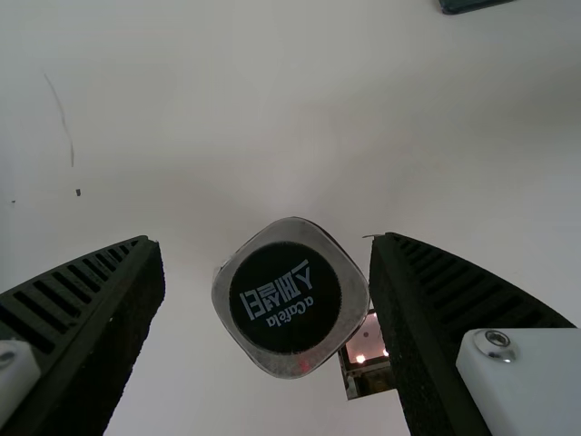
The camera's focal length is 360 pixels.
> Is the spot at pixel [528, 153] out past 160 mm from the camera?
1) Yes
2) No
1)
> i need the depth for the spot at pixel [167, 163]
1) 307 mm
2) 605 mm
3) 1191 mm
1)
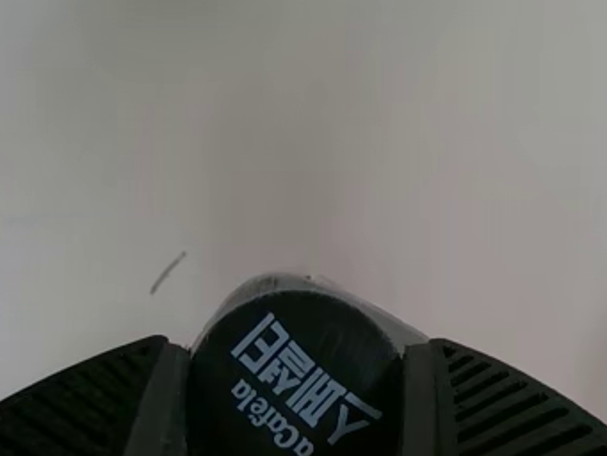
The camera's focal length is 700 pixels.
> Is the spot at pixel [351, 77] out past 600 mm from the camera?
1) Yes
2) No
2)
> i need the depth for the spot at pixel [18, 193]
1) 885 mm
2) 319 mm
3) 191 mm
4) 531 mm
2)
